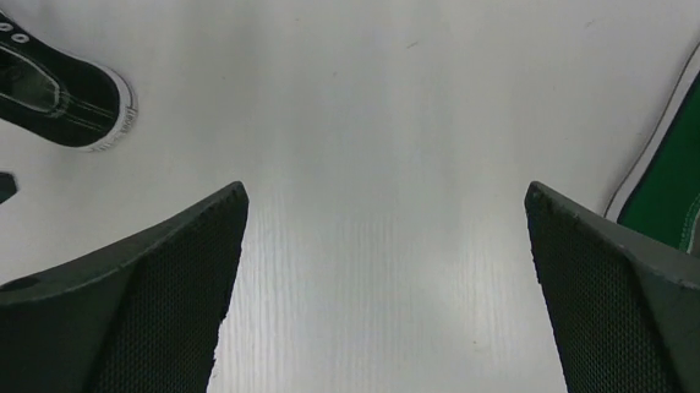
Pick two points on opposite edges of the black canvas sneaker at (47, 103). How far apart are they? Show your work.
Actual size ≈ 5.9 cm
Edges: (33, 132), (72, 56)
Apparent size = sqrt((72 - 33)^2 + (132 - 56)^2) = 85 px
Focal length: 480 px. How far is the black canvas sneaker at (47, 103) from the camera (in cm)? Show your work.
Distance from the camera = focal length * actual size / apparent size = 480 * 5.9 / 85 = 33.3 cm
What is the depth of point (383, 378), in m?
0.330
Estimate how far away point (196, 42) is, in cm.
37.4
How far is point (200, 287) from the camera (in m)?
0.112
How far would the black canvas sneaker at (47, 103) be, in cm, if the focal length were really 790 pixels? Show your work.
Distance from the camera = focal length * actual size / apparent size = 790 * 5.9 / 85 = 54.8 cm
